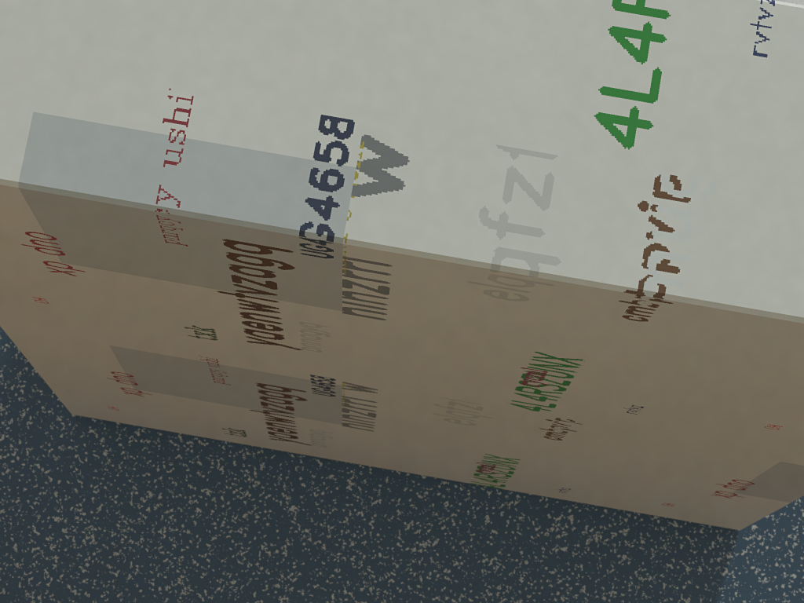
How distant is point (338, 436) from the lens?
1.987ft

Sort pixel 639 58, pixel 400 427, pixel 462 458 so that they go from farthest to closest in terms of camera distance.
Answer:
pixel 462 458 → pixel 400 427 → pixel 639 58

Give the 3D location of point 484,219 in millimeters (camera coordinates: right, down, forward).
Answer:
(14, -13, 373)

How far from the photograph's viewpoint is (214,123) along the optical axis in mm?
375

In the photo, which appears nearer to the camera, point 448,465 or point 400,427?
point 400,427

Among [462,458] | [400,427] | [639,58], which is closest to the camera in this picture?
[639,58]

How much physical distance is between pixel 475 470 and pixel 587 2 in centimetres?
26.3

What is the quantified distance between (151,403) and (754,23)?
0.27 meters

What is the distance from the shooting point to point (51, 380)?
0.59 m

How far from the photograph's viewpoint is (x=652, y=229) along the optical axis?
0.37 metres

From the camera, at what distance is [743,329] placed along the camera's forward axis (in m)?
0.38

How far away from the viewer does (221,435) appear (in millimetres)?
644

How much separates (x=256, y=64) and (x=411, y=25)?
2.7 centimetres

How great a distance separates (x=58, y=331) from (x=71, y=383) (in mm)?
82

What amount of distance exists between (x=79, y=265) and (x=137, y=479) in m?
0.23

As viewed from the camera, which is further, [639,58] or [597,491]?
[597,491]

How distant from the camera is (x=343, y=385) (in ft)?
1.70

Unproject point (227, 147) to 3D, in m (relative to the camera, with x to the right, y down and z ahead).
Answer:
(-0.029, -0.025, 0.374)

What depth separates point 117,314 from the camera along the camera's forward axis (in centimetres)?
47.6

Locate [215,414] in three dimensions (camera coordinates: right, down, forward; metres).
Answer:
(-0.049, 0.030, 0.604)

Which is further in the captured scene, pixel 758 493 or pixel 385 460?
pixel 385 460

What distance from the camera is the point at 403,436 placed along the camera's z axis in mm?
584
